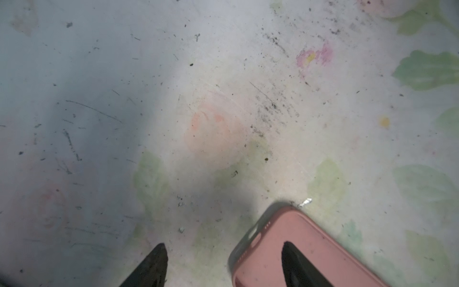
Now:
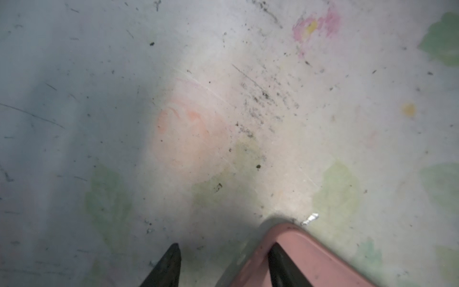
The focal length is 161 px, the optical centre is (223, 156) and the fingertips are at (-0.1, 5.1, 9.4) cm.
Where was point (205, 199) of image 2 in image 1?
[224, 182]
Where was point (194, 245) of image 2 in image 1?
[214, 218]
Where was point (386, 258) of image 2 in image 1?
[365, 237]
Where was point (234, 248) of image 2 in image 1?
[245, 222]
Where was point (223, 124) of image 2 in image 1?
[241, 125]
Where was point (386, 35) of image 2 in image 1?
[367, 65]
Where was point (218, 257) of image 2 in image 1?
[232, 228]
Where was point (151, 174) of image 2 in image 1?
[185, 160]
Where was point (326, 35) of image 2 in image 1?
[322, 63]
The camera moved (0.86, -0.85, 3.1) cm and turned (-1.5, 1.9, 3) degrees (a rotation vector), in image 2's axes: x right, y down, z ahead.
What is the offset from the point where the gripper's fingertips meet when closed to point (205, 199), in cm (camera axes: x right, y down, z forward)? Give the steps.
Same point in image 1: (224, 182)
Lens distortion: small
Corrected for the turn = (224, 182) rotated by (1.5, -1.9, -3) degrees = (220, 178)
Shift in y = 178 - 199 = -21 px
Pixels from centre = 178 - 156 = 22 px
Depth = (focal length × move down - pixels from centre × move ahead) / shift = (161 × (-0.85) - 22 × 3.1) / (-21) = (-136.85 - 68.2) / (-21) = -205.05 / (-21) = 9.8 cm
Right of the camera ≈ -1.1 cm
Down from the camera ≈ 2.4 cm
From the fingertips = (right, down, depth) - fingertips = (-1.1, 2.4, 9.8) - (-0.1, 5.1, 9.4) = (-1.0, -2.7, 0.4) cm
Is that point where the fingertips would close? no
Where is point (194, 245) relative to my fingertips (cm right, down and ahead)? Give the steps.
Same point in image 1: (214, 218)
Lens distortion: small
Corrected for the turn = (214, 218) rotated by (1.5, -1.9, -3) degrees = (212, 214)
Shift in y = 214 - 245 = -31 px
Pixels from centre = 214 - 156 = 58 px
Depth = (focal length × move down - pixels from centre × move ahead) / shift = (161 × (-0.85) - 58 × 3.1) / (-31) = (-136.85 - 179.8) / (-31) = -316.65 / (-31) = 10.2 cm
Right of the camera ≈ -1.8 cm
Down from the camera ≈ 5.3 cm
From the fingertips = (right, down, depth) - fingertips = (-1.8, 5.3, 10.2) - (-0.1, 5.1, 9.4) = (-1.7, 0.2, 0.8) cm
Is that point where the fingertips would close? maybe
